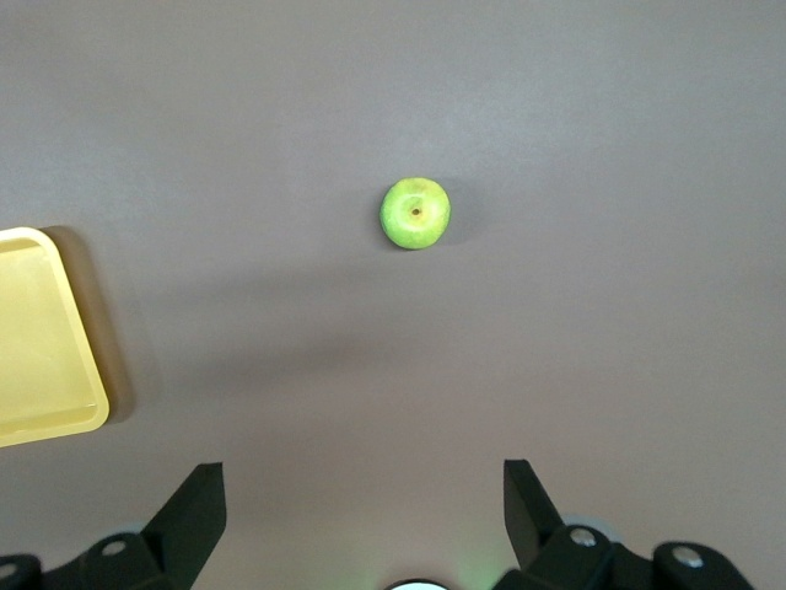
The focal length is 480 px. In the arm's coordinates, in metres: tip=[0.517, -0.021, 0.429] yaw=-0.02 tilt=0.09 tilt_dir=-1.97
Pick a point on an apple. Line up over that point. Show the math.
Apple: at (415, 205)
Where the gripper would land: (395, 275)
Gap right in the image ≈ 0.024 m
Gap up in the image ≈ 0.085 m
Image right, in the arm's axes = (cos(yaw), sin(yaw)) = (cos(-0.02), sin(-0.02)) = (1.000, -0.020)
Image up, in the arm's axes = (-sin(yaw), cos(yaw)) = (0.020, 1.000)
Move = gap right × image right + gap up × image up = 0.024 × (1.000, -0.020) + 0.085 × (0.020, 1.000) = (0.026, 0.085) m
Goal = tip + move = (0.517, -0.021) + (0.026, 0.085) = (0.543, 0.064) m
Distance to move = √(0.026² + 0.085²) = 0.089 m
Lined up already (within 0.02 m)? 0.089 ≥ 0.02, so no
